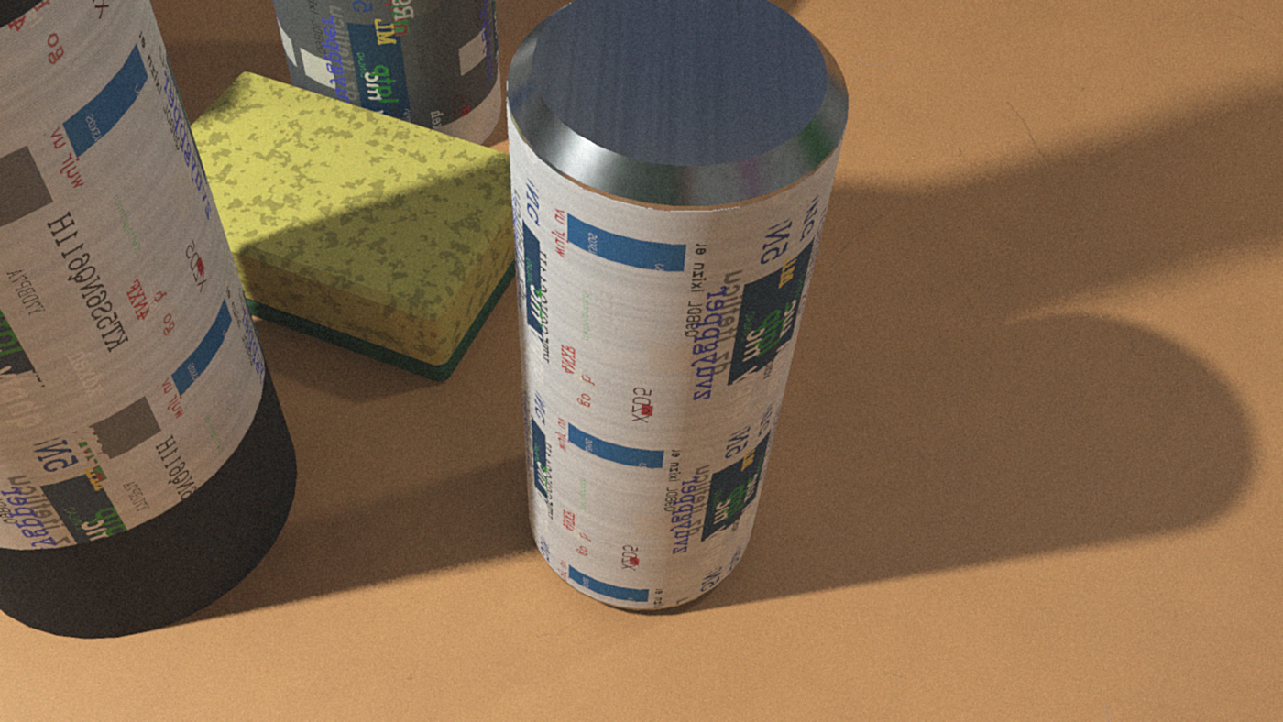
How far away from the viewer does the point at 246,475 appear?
256 millimetres

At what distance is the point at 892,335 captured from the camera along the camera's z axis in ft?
1.074

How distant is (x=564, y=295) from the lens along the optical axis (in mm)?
194

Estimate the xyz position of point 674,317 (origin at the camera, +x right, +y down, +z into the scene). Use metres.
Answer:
(0.005, -0.007, 0.189)

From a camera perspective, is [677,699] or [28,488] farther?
[677,699]

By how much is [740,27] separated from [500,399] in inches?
5.65

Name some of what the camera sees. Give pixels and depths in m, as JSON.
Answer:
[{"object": "can", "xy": [662, 276], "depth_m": 0.182}]

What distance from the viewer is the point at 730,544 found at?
0.261 meters

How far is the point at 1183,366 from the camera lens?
325mm

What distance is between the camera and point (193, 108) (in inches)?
14.60

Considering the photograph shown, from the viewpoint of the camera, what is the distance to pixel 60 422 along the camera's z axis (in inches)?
8.11

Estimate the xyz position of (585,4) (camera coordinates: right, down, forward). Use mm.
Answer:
(-9, -57, 191)

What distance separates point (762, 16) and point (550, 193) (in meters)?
0.046

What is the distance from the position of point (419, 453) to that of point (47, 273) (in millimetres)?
124

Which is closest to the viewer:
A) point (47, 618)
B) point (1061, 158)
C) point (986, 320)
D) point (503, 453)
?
point (47, 618)

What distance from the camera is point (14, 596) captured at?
0.251 meters

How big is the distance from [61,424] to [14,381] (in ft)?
0.046
